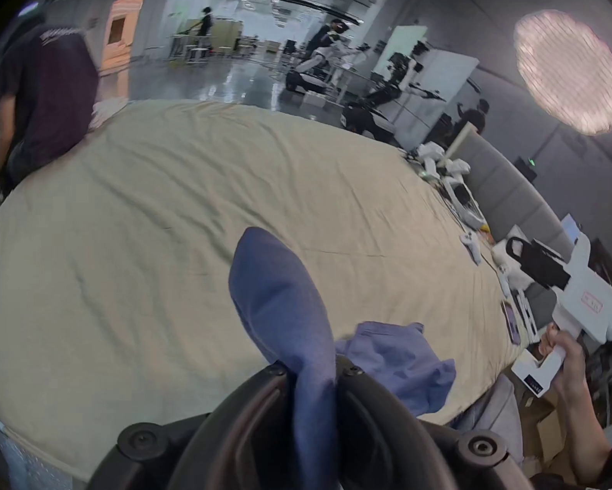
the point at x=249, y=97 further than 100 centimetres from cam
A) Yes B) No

A) Yes

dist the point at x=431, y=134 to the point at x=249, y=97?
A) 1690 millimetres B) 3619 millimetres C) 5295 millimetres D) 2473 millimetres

D) 2473 millimetres

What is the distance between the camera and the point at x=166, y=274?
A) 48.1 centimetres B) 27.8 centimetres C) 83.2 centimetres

B) 27.8 centimetres

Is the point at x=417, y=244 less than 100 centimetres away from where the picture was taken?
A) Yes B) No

A) Yes

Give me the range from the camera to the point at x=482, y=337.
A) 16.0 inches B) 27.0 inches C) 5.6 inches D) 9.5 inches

A) 16.0 inches

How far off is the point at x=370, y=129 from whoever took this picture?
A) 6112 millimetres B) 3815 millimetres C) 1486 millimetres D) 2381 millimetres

D) 2381 millimetres

